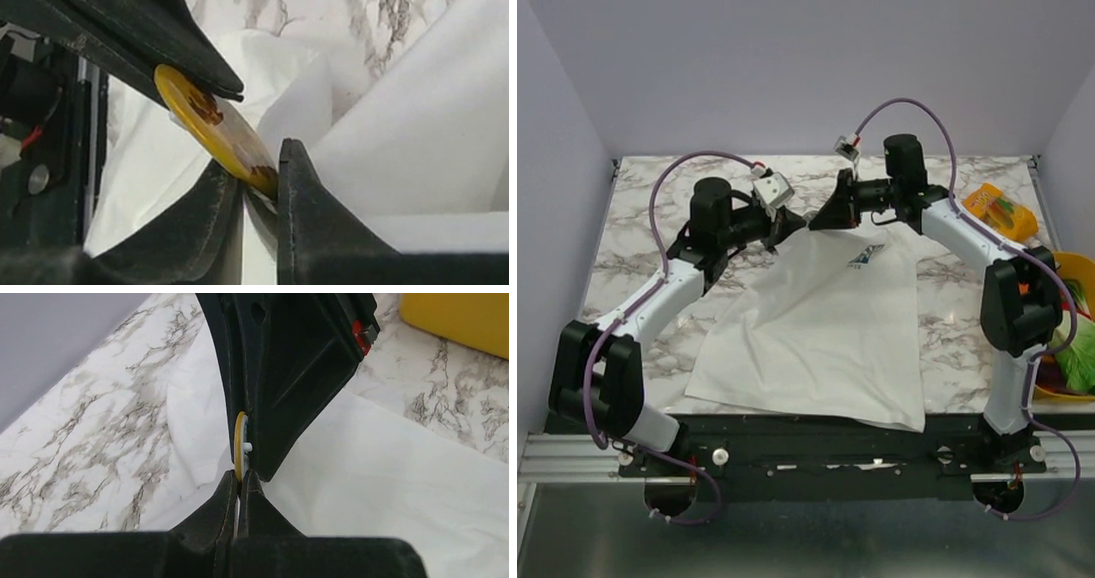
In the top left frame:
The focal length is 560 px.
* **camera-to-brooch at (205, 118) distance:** 5.2 inches.
